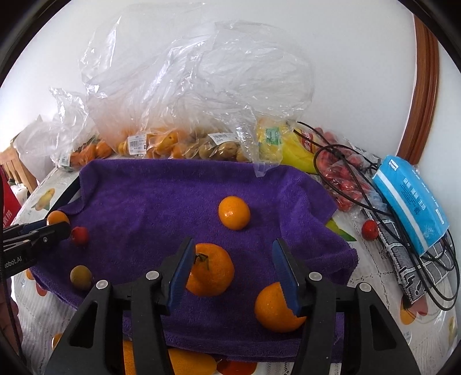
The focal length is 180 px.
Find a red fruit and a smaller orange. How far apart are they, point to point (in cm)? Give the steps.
Red fruit: pixel (370, 229), depth ≈ 17.4 cm
Smaller orange: pixel (234, 213), depth ≈ 17.5 cm
Gap across the image ≈ 17.4 cm
Depth gap = 17.5 − 17.4 = 0.1 cm
Straight-line distance = √(gap across the image² + depth gap²) = √(17.4² + 0.1²) = 17.4 cm
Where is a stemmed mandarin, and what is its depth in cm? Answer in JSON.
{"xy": [210, 269], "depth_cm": 11.7}
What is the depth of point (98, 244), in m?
0.156
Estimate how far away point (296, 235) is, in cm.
15.8
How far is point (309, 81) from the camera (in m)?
0.119
